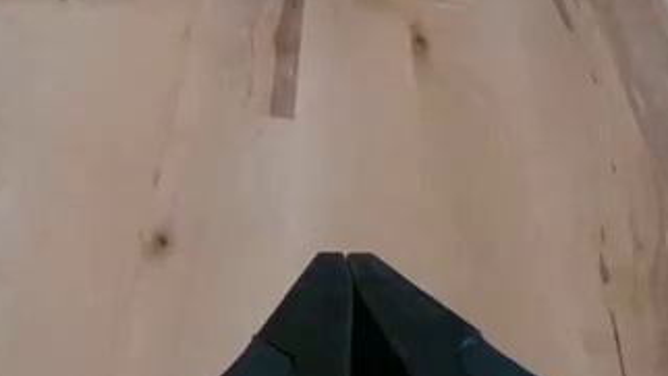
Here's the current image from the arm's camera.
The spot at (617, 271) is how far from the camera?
about 9.2 inches
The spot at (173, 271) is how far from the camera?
about 8.3 inches
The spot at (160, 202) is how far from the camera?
about 8.9 inches
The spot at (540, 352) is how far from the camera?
about 8.3 inches
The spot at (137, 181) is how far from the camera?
about 9.0 inches
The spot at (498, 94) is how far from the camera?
about 11.1 inches
